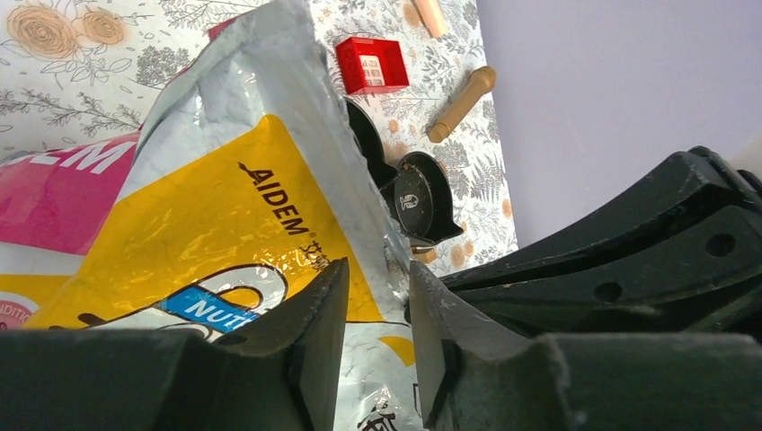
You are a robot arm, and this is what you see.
Side to side, the width of the red box near 374,49 is about 7 centimeters.
The distance from the camera to the red box near 374,49 is 54 centimeters.
